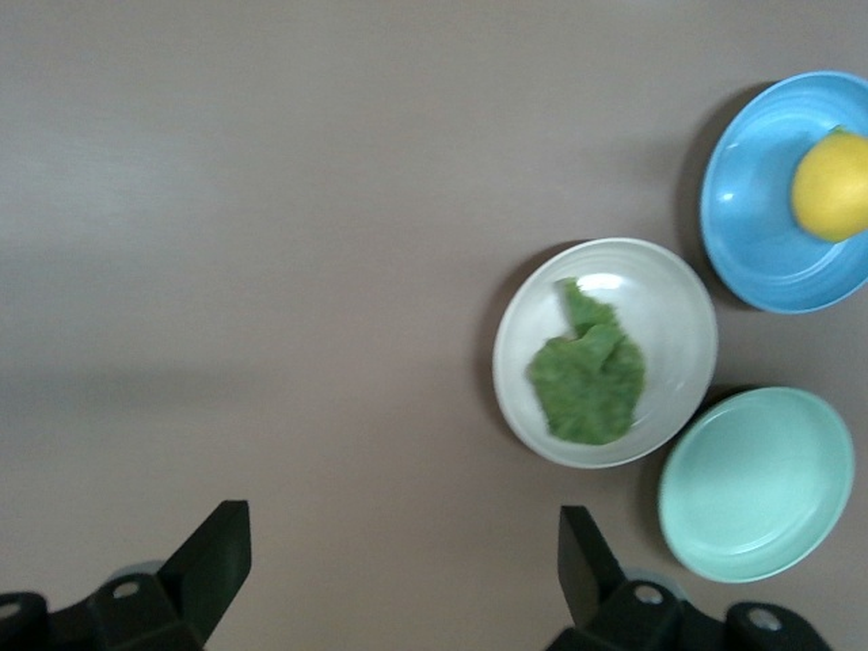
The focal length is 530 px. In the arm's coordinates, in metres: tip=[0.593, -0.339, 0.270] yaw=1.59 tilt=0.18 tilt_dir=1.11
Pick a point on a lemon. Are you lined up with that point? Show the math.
Lemon: at (830, 182)
Going straight down, the gripper lands at: (372, 352)
Offset right in the image ≈ 0.368 m
Offset up in the image ≈ 0.129 m
Image right, in the arm's axes = (cos(yaw), sin(yaw)) = (cos(1.59), sin(1.59)) = (-0.019, 1.000)
Image up, in the arm's axes = (-sin(yaw), cos(yaw)) = (-1.000, -0.019)
Move = offset right * image right + offset up * image up = 0.368 * (-0.019, 1.000) + 0.129 * (-1.000, -0.019) = (-0.136, 0.366) m
Target = tip + move = (0.593, -0.339) + (-0.136, 0.366) = (0.457, 0.027) m
Distance to move = sqrt((-0.136)^2 + 0.366^2) = 0.390 m
Lined up (within 0.02 m)? 0.390 >= 0.02, so no
